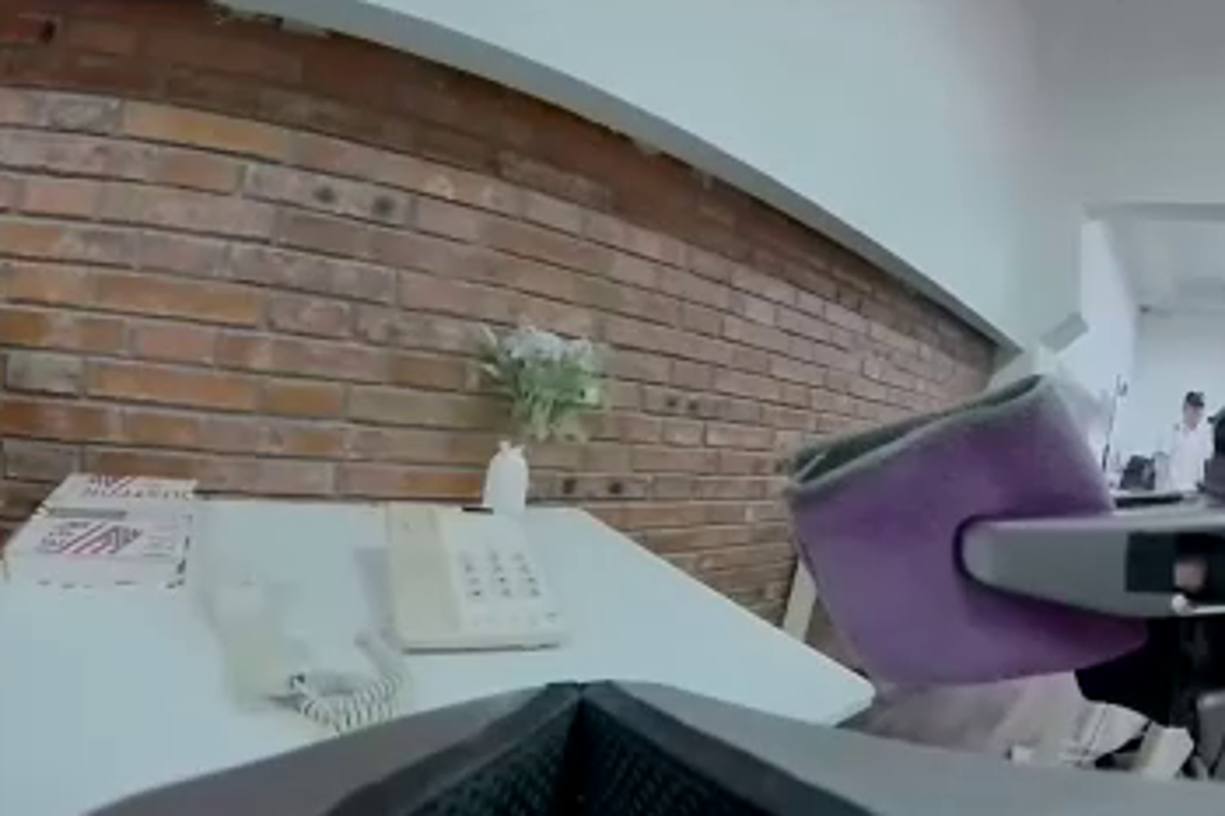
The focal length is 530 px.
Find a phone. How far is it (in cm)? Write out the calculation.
Pixel: (470, 576)
Endpoints: (390, 579), (544, 579)
Span in pixels = 544 - 390 = 154 px
Real span ≈ 15.0 cm
Distance = focal length · real span / span in pixels = 530 · 15.0 / 154 = 51.6 cm
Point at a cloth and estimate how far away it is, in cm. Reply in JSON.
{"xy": [946, 555], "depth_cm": 17.7}
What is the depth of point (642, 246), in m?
0.964
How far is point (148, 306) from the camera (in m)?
0.587
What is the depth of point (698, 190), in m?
1.011
